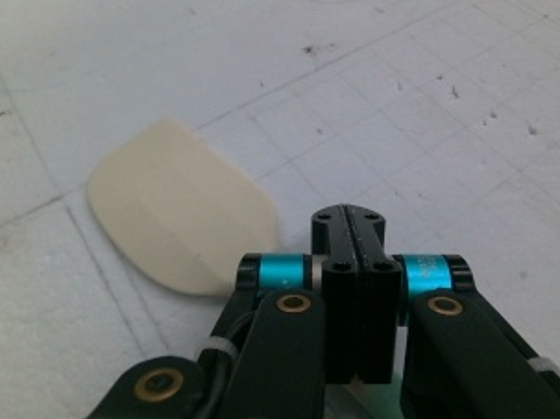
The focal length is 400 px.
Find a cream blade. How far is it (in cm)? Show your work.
Location: (182, 216)
Edges: (134, 265), (227, 162)
Apparent span = sqrt((227 - 134)**2 + (265 - 162)**2) = 139 px
True span ~ 4.3 cm
Distance = focal length * true span / apparent span = 400 * 4.3 / 139 = 12.4 cm
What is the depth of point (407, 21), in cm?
17.4
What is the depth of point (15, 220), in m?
0.119
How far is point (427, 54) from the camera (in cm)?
16.3
